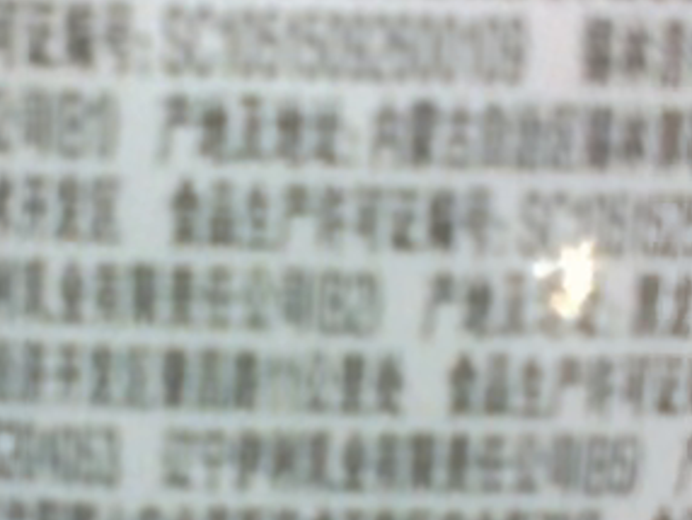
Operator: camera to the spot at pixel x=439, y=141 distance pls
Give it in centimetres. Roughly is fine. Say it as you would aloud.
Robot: Six centimetres
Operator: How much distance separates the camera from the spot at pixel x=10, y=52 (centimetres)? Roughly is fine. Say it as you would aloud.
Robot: Six centimetres
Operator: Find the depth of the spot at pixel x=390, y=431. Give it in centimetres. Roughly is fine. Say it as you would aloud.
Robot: Six centimetres
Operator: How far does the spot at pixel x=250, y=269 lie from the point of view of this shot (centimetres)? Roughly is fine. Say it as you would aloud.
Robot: Six centimetres
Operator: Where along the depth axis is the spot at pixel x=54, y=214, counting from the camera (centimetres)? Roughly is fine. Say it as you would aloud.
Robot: Six centimetres
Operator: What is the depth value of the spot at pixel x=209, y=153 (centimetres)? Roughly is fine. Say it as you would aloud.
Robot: Six centimetres
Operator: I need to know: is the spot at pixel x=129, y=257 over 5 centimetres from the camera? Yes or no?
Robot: Yes
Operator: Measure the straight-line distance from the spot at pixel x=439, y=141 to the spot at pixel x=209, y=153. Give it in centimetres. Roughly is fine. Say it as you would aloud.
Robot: One centimetre
